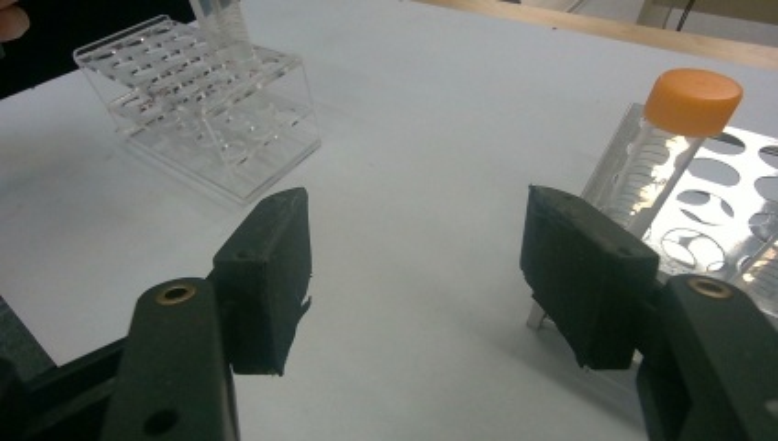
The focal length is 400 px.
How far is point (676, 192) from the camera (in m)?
0.156
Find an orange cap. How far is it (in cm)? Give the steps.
Position in the image: (692, 101)
Endpoints: (682, 134), (703, 71)
Span in the image = √((703 - 682)² + (134 - 71)²) = 66 px
True span ≈ 1.9 cm
Distance from the camera = focal length · true span / span in the image = 400 · 1.9 / 66 = 11.5 cm
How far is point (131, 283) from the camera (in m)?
0.236
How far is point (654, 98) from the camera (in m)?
0.114
